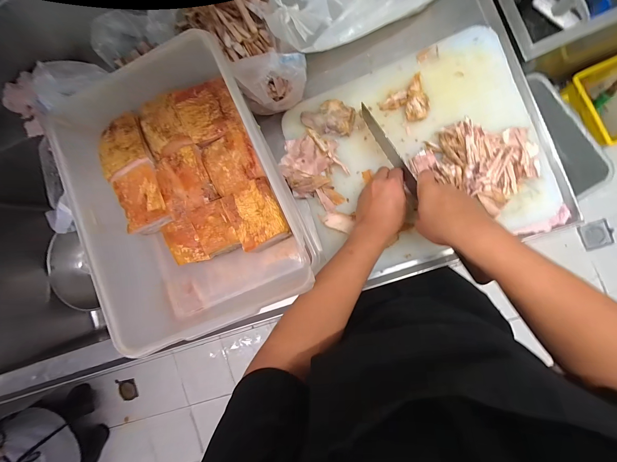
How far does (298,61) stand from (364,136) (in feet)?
0.632

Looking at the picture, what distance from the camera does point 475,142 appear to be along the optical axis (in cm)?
42.1

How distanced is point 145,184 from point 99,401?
6.199ft

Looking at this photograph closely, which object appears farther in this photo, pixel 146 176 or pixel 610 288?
pixel 610 288

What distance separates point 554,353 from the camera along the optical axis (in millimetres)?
264

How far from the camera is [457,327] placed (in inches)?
9.85

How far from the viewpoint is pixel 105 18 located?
506 millimetres

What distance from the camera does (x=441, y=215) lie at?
34.4 cm

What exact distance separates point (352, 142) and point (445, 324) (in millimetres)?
342

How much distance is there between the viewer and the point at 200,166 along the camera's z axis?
37.9 centimetres

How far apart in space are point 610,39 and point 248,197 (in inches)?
49.12

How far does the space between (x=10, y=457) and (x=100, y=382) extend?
0.398 metres

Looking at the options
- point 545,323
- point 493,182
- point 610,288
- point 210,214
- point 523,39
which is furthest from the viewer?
point 610,288

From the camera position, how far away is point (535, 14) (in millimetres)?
778

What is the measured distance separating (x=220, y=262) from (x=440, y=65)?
0.496 m

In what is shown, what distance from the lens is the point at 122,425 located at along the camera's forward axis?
1.613 m

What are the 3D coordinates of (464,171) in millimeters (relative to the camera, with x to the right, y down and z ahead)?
(254, -98, 432)

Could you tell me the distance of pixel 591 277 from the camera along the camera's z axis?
1.122m

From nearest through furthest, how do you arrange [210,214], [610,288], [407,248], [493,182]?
[210,214], [493,182], [407,248], [610,288]

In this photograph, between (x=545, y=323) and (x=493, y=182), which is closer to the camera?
(x=545, y=323)

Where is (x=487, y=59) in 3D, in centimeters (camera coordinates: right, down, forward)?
(29.7, -28.5, 44.1)

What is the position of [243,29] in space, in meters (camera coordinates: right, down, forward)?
(-0.104, -0.323, 0.424)

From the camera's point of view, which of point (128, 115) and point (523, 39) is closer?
point (128, 115)
